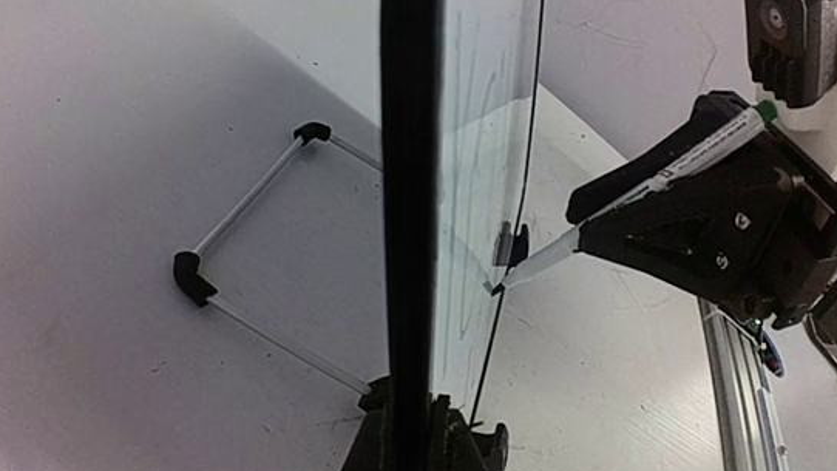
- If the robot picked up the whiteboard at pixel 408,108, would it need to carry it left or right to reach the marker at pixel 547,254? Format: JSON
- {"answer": "right"}
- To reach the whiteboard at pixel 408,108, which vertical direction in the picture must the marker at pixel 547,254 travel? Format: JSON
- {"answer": "up"}
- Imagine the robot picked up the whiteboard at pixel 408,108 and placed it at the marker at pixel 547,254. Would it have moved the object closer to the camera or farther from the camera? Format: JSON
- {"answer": "farther"}
